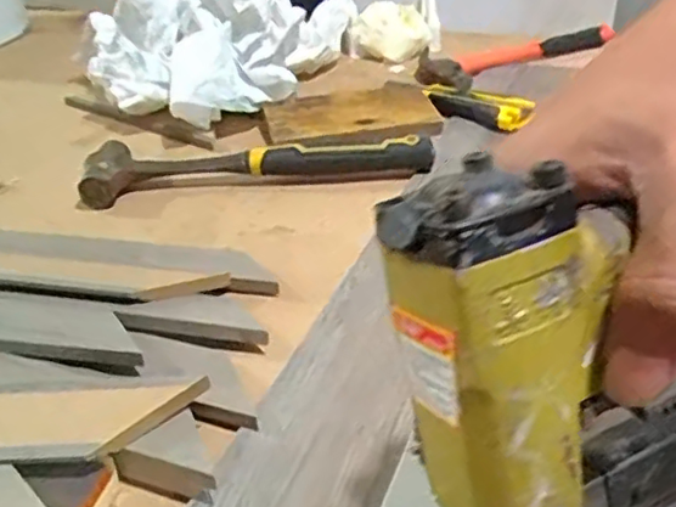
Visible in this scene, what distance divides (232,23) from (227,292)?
0.344m

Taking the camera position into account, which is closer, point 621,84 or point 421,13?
point 621,84

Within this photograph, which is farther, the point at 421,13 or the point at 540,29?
the point at 540,29

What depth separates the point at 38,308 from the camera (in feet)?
1.343

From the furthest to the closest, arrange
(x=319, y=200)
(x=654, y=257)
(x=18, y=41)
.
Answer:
(x=18, y=41)
(x=319, y=200)
(x=654, y=257)

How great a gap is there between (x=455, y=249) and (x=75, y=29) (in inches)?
44.07

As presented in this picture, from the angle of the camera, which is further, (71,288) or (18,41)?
(18,41)

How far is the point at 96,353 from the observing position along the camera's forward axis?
14.65 inches

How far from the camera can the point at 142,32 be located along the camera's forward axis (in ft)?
2.243

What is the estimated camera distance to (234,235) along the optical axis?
0.523 metres

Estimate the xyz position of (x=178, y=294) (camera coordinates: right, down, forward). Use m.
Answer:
(-0.096, 0.025, 0.434)

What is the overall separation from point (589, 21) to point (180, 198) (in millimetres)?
1921

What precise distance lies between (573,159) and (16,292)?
346mm

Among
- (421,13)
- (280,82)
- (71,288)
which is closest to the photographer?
(71,288)

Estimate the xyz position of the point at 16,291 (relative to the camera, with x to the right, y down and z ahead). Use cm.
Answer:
(-19.3, 2.3, 43.0)

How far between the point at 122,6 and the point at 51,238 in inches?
11.47

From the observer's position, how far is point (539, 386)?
18.5 centimetres

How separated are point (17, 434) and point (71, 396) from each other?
28 mm

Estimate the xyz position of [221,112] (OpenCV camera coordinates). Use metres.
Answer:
(-0.109, -0.132, 0.672)

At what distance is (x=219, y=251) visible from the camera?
49.1cm

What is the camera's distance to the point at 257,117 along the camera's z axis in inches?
27.72

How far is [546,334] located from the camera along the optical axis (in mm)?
183

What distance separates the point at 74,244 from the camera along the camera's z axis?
1.613 feet
